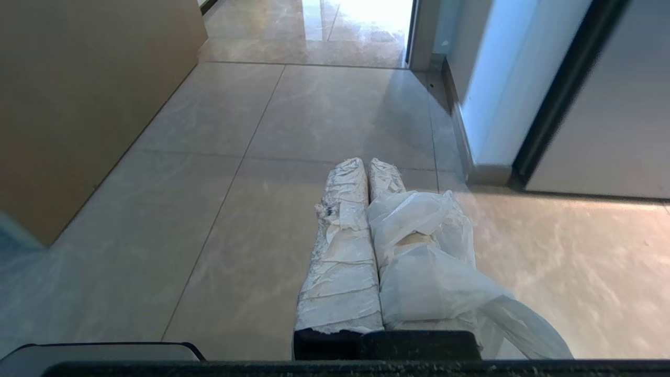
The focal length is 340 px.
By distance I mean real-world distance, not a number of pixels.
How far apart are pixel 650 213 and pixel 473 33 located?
2.383ft

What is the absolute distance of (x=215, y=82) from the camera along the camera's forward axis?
4.720 ft

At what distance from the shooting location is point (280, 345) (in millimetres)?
712

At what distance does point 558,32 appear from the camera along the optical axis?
2.265 ft

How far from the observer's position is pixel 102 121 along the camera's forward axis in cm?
102.6

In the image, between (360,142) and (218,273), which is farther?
(360,142)

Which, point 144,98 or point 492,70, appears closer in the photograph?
point 492,70

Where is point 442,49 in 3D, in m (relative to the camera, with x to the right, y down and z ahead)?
(0.447, -0.586, 1.400)

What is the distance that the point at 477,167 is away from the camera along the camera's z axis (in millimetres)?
971

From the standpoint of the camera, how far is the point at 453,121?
1.196 m

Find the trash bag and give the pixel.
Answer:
(429, 273)

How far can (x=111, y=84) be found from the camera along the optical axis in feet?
3.460

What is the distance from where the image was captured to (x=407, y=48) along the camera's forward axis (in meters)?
1.483

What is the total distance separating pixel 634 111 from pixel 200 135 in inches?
48.67

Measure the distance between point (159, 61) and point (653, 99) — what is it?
1.497 m

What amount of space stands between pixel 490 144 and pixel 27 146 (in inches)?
45.98

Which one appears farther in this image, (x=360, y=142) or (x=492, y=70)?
(x=360, y=142)

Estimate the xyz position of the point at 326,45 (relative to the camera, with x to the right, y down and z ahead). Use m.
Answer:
(-0.044, -0.706, 1.649)
